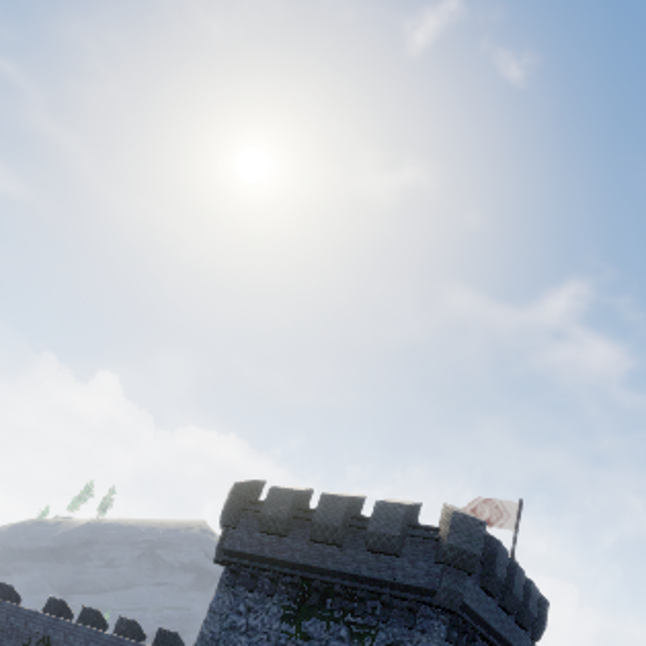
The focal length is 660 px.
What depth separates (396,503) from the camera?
24.9m

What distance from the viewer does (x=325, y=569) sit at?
83.2 ft

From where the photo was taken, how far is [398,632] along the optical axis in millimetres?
23132

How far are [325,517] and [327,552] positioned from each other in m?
1.27

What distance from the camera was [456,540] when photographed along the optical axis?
23.1 metres

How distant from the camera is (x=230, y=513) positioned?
28.7 meters

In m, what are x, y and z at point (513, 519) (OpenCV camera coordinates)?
(9.79, 9.99, 32.43)

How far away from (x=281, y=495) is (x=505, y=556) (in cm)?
926

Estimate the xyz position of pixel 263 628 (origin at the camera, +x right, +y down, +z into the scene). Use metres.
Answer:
(-1.98, 11.62, 25.78)

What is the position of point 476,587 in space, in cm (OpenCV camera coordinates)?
(587, 985, 2419)

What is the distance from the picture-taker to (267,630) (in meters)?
25.7

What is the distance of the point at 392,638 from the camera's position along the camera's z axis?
2312 centimetres

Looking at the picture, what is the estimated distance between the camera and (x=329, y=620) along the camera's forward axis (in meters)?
24.7

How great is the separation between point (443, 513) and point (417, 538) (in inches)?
51.7

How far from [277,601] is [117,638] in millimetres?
10326

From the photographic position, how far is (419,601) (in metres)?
23.0

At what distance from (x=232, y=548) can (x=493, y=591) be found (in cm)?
1058

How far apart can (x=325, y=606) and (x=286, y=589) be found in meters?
1.92
